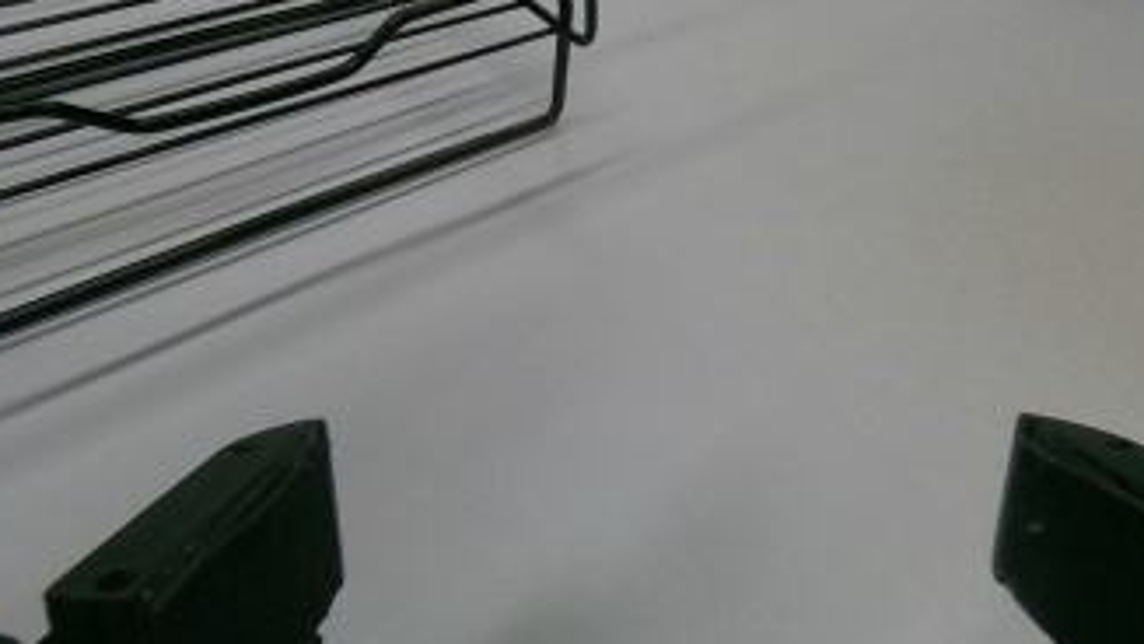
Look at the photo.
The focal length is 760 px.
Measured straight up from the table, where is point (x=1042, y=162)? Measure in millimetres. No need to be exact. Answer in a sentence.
Measured up from the table, point (x=1042, y=162) is at 0 millimetres.

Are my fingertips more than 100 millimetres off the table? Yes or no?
No

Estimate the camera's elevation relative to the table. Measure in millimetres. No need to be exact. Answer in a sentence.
The lens's height over the table is 141 millimetres.

